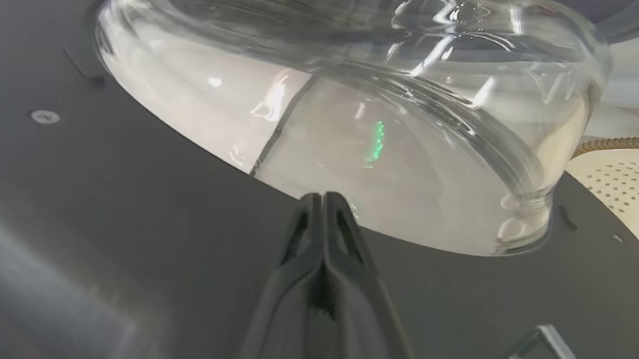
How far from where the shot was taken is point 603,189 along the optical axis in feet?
1.56

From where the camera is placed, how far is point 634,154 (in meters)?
0.41

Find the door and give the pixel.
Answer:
(1, 189)

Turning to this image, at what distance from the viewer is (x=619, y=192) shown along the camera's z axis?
0.48 m

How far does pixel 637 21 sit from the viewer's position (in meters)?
0.23
